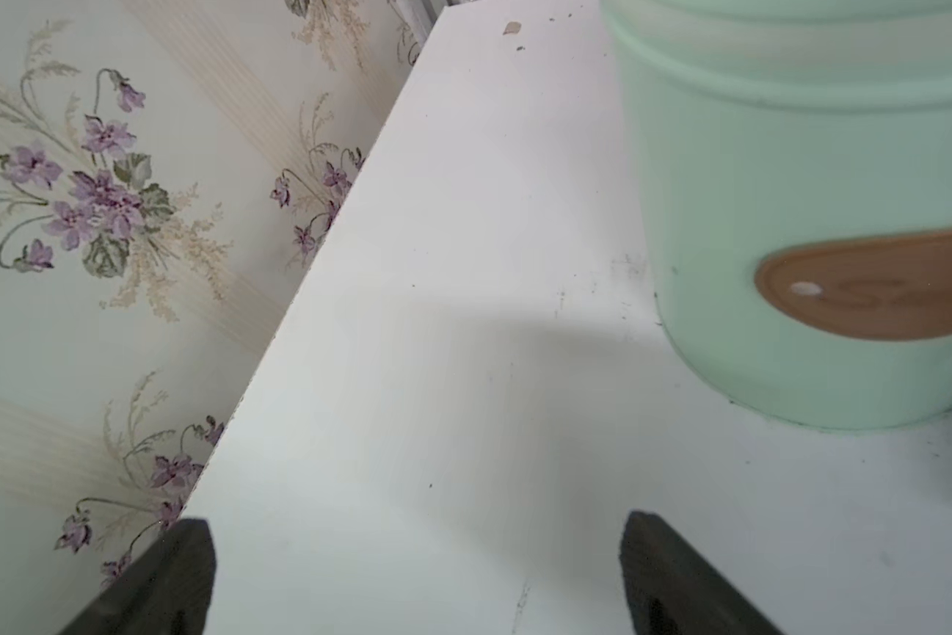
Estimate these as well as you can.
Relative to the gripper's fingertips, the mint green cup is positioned 0.06 meters to the right, 0.08 meters up and 0.01 meters forward.
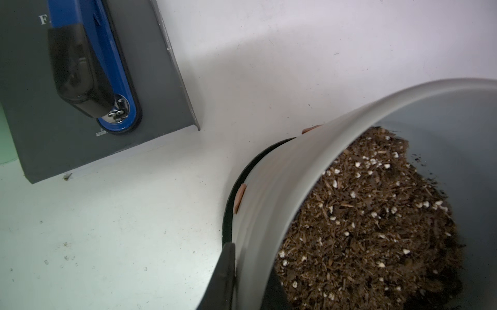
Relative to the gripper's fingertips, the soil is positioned 0.10 meters to the right, 0.04 meters down and 0.03 meters forward.
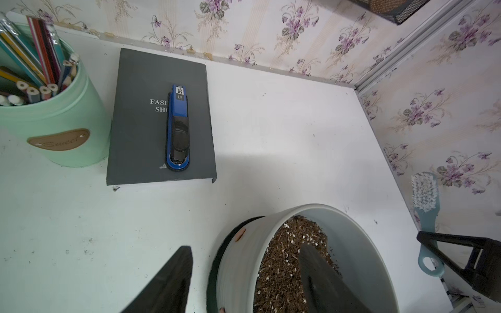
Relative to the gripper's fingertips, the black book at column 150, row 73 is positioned 0.20 meters to the left, 0.06 meters up and 0.33 meters forward.
